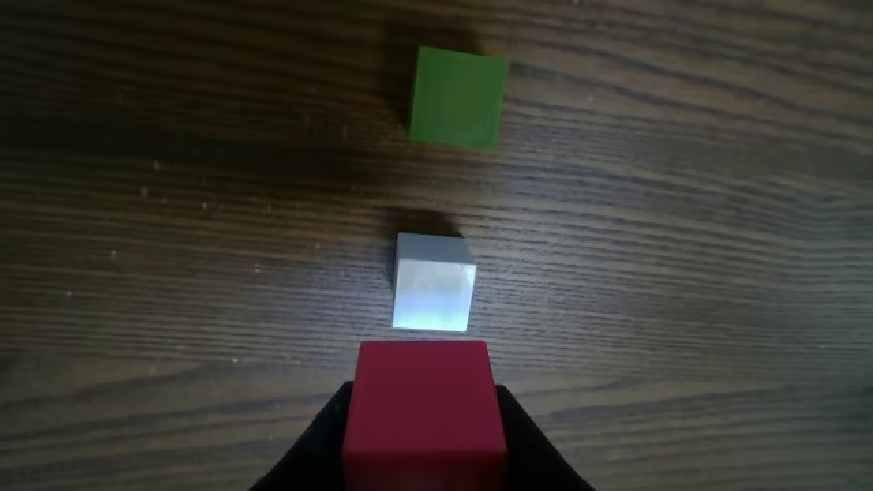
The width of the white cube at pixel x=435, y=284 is 2.7 cm.
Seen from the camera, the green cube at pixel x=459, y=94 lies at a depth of 12.5 cm.
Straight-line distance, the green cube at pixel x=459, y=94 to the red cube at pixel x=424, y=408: 8.6 cm.
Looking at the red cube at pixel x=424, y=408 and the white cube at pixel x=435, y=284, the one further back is the white cube.
